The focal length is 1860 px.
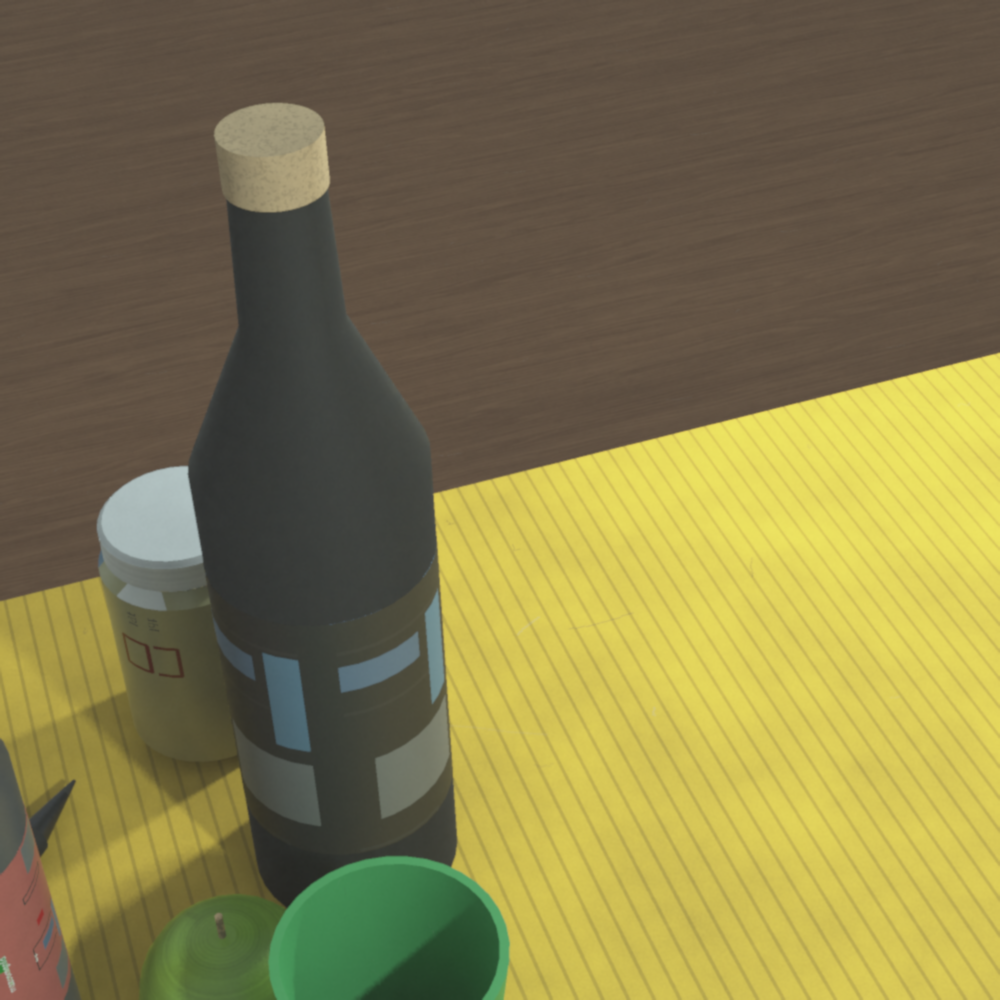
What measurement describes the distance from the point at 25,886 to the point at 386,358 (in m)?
1.512

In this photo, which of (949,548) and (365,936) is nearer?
(365,936)

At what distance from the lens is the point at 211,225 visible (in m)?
2.275

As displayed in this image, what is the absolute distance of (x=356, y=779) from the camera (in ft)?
2.043

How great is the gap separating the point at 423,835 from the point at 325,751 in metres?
0.066

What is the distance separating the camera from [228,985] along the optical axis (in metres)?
0.591

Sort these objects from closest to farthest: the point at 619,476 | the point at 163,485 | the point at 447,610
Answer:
the point at 163,485 → the point at 447,610 → the point at 619,476

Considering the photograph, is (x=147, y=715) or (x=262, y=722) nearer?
(x=262, y=722)

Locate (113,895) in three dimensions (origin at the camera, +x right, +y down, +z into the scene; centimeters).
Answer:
(-14.2, 14.6, 68.6)

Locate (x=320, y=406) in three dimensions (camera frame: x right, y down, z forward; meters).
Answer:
(-0.052, -0.027, 0.542)

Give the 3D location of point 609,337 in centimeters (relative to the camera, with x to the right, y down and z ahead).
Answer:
(12.2, -18.1, 206.8)

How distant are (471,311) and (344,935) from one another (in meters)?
1.573

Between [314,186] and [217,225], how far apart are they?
180.8 cm

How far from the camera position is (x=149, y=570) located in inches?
26.24

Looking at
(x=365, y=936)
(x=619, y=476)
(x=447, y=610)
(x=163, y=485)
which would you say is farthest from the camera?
(x=619, y=476)

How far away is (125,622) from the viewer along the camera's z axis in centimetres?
68.8

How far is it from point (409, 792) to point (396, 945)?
6.2 centimetres

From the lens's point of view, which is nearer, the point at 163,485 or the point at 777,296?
the point at 163,485

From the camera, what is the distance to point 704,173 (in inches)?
91.94

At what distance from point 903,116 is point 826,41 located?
0.759 ft

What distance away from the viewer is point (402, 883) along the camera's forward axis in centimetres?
57.7

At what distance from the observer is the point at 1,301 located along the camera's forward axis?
7.089ft

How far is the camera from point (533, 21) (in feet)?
8.784
